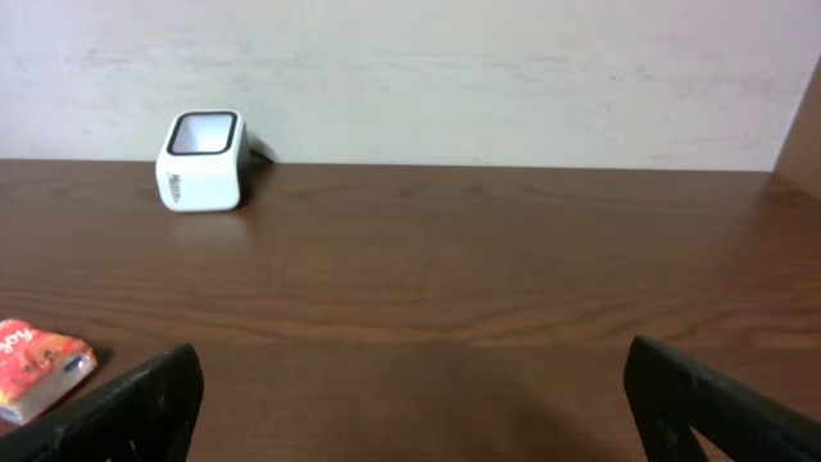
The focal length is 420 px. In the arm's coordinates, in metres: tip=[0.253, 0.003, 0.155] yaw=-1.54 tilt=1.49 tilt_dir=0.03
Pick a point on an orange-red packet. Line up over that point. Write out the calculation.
Orange-red packet: pixel (46, 359)
Where the gripper would land: below the picture
Gap right in the picture ≈ -0.225 m
Gap up in the picture ≈ 0.116 m
Picture right, in the arm's axes = (cos(yaw), sin(yaw)) = (cos(-1.54), sin(-1.54)) = (0.031, -1.000)
Picture up, in the arm's axes = (-sin(yaw), cos(yaw)) = (1.000, 0.031)
Move = gap right × picture right + gap up × picture up = -0.225 × (0.031, -1.000) + 0.116 × (1.000, 0.031) = (0.109, 0.229) m
Goal = tip + move = (0.253, 0.003) + (0.109, 0.229) = (0.362, 0.232) m
Length of the move = √(0.109² + 0.229²) = 0.254 m
Lined up before the move (within 0.02 m)? 0.254 ≥ 0.02, so no
